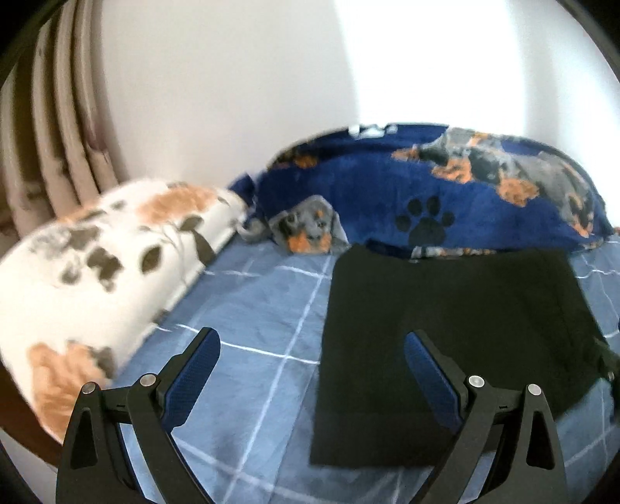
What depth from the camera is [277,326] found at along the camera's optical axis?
25.3cm

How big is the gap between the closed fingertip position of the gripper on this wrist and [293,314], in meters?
0.14

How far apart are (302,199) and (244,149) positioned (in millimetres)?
231

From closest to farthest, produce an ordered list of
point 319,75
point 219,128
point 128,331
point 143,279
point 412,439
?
point 412,439, point 128,331, point 143,279, point 319,75, point 219,128

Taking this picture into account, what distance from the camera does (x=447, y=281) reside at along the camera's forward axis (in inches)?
9.52

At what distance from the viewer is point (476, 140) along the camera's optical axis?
11.82 inches

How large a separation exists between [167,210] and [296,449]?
1.415ft

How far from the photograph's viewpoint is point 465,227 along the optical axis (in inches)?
10.16

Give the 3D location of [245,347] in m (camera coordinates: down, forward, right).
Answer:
(0.090, 0.233, -0.067)

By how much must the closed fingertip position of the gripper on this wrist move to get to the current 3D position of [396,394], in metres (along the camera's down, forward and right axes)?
(0.064, 0.019, 0.065)

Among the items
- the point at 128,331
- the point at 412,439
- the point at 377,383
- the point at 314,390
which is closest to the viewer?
the point at 412,439

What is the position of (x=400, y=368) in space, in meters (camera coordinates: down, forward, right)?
(0.086, 0.169, 0.073)

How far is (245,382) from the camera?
20.0cm

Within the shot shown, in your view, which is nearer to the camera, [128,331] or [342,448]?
[342,448]

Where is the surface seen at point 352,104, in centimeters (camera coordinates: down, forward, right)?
(-29.5, 37.3, 8.0)

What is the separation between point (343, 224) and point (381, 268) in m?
0.08

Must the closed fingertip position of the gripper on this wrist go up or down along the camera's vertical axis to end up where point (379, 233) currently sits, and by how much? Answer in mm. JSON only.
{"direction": "up", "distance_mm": 71}

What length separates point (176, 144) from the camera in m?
0.49

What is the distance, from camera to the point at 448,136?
31.7 cm

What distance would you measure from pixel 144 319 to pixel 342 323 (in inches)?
10.46

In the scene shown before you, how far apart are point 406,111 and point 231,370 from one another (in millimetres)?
488

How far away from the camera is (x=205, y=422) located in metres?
0.16

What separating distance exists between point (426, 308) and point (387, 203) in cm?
14.1

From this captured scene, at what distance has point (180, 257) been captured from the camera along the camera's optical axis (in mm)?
331

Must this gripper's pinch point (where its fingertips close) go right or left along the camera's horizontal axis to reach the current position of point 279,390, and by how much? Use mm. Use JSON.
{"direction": "left", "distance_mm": 27}

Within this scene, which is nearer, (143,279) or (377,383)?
(377,383)

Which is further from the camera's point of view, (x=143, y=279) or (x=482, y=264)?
(x=143, y=279)
